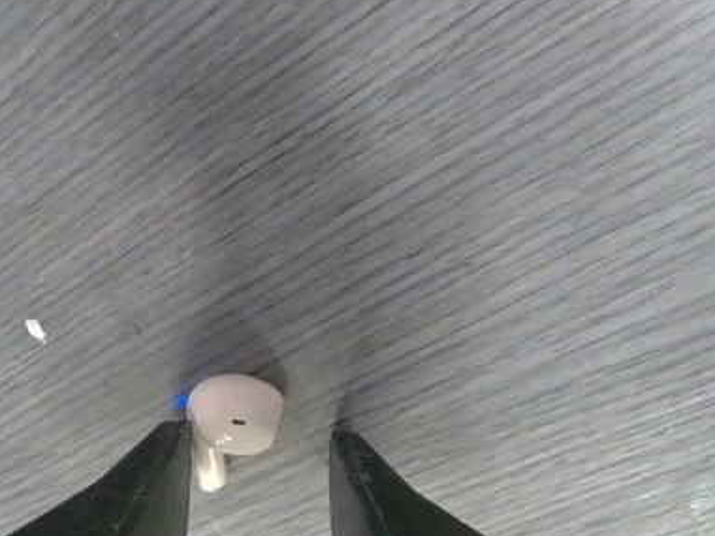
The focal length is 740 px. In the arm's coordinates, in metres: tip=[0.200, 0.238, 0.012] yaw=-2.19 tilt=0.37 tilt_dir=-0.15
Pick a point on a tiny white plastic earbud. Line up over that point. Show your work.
Tiny white plastic earbud: pixel (234, 410)
Where the gripper would land: (258, 452)
Error right in the image ~ -0.005 m
Error up in the image ~ 0.010 m
Image right, in the arm's axes = (cos(yaw), sin(yaw)) = (cos(-2.19), sin(-2.19)) = (-0.580, -0.814)
Image up, in the arm's axes = (-sin(yaw), cos(yaw)) = (0.814, -0.580)
Move = error right * image right + error up * image up = -0.005 * (-0.580, -0.814) + 0.010 * (0.814, -0.580) = (0.011, -0.002) m
Target = tip + move = (0.200, 0.238) + (0.011, -0.002) = (0.211, 0.236) m
Length of the move = sqrt(0.011**2 + (-0.002)**2) = 0.011 m
Already lined up (within 0.02 m)? 0.011 < 0.02, so yes
